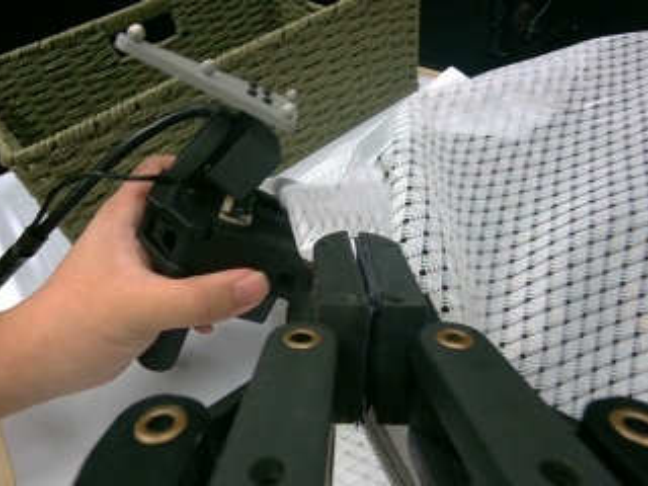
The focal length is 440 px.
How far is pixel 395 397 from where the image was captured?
0.08 metres

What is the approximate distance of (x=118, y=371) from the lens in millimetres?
214

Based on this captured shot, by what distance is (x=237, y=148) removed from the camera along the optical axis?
18.5cm

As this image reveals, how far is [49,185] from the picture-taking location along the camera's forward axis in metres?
0.28

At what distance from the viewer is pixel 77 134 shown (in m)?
0.28

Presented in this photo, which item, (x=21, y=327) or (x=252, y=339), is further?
(x=252, y=339)

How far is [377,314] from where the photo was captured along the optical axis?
80 millimetres

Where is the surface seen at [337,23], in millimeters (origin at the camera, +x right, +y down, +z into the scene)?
(11, -190, 379)

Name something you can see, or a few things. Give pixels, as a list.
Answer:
- bag [333, 207]
- netting [596, 221]

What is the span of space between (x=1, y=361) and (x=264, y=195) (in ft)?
0.49

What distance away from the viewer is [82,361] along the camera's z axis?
0.20 metres

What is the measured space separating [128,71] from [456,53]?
5.037 feet

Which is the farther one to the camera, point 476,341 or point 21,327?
point 21,327

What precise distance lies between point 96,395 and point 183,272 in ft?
0.47

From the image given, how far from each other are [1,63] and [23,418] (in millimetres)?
362

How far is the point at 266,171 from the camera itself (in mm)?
192

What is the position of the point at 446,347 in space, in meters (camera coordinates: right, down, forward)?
(0.019, 0.016, 0.069)

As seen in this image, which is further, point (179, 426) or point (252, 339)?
point (252, 339)
